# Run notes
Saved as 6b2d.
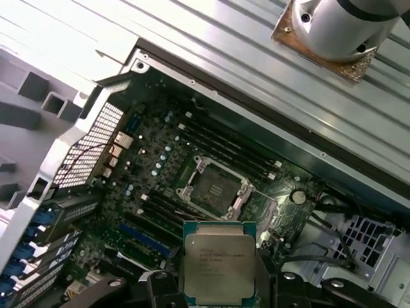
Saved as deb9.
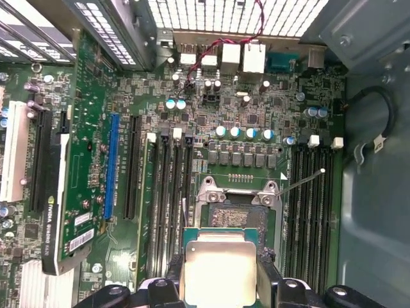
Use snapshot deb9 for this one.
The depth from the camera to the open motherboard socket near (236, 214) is 22.2 cm.
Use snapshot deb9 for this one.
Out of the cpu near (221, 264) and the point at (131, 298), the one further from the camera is the cpu near (221, 264).
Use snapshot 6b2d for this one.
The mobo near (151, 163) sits 38.1 cm from the camera.
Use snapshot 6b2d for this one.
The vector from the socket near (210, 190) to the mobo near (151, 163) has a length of 9.7 cm.
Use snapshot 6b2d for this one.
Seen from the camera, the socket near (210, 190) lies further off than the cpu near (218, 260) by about 22.6 cm.
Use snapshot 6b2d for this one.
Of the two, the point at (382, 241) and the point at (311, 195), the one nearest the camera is the point at (382, 241).
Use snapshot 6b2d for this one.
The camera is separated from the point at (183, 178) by 38.0 cm.
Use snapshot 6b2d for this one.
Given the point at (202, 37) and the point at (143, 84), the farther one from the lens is the point at (202, 37).
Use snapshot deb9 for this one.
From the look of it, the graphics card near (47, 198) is 15.6 cm from the camera.
